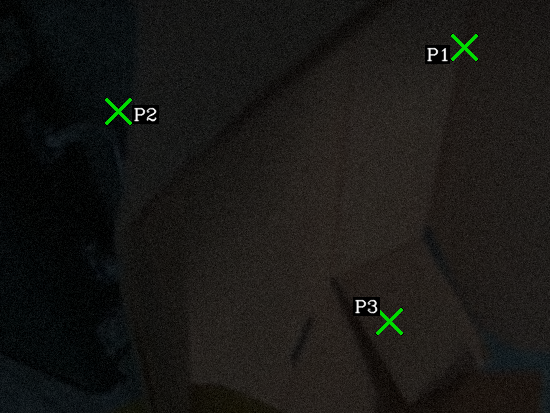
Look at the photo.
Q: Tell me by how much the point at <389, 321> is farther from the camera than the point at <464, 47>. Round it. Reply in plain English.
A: Along the optical axis, the point at <389, 321> is offset behind the point at <464, 47> by 4 centimetres.
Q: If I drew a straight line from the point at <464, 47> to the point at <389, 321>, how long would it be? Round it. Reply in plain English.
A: The 3D distance between the point at <464, 47> and the point at <389, 321> comes to 9 centimetres.
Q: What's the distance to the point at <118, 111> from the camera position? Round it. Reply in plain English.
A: From where the picture was taken, the point at <118, 111> is about 36 centimetres away.
